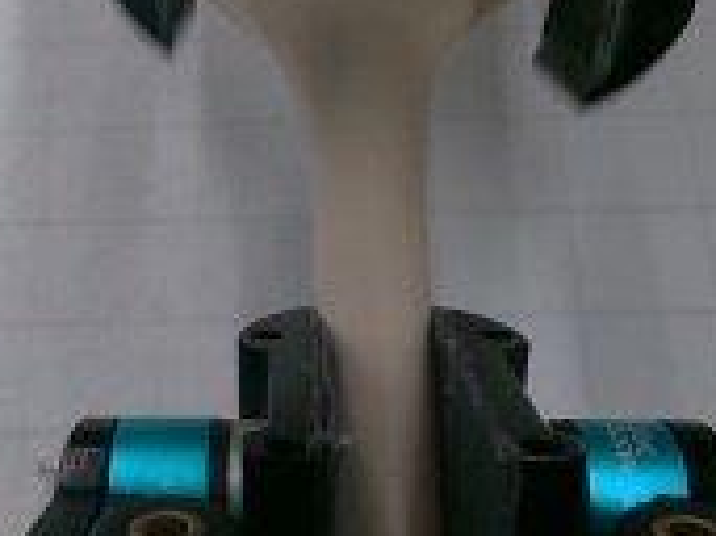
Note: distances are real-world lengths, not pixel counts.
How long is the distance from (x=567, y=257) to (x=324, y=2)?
0.072 metres

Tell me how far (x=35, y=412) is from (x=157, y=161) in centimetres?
5.2

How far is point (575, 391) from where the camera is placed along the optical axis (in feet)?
0.509

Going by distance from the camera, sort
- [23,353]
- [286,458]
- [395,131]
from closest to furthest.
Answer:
1. [286,458]
2. [395,131]
3. [23,353]

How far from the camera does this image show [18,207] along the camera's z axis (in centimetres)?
16.5

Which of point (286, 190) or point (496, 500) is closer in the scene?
point (496, 500)

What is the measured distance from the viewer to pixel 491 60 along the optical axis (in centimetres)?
18.1

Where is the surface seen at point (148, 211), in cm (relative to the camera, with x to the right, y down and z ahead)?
(-3.9, -1.0, 16.5)

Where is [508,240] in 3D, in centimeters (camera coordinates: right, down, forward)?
(2.7, -0.5, 16.6)

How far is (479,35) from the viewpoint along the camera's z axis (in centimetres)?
18.3

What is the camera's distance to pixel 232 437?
7.6 centimetres

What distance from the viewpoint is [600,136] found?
175 mm

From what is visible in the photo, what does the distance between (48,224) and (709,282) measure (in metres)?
0.119

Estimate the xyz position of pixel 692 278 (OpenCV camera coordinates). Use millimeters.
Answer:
(58, 2, 164)

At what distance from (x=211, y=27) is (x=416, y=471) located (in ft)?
0.396

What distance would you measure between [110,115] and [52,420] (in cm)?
6.0

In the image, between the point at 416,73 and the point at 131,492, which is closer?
the point at 131,492

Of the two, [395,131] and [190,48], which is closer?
[395,131]

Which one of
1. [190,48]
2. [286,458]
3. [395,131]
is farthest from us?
[190,48]

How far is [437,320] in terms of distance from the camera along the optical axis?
93mm

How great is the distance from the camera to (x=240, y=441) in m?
0.074

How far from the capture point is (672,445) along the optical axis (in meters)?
0.076

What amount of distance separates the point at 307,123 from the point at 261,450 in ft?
0.148
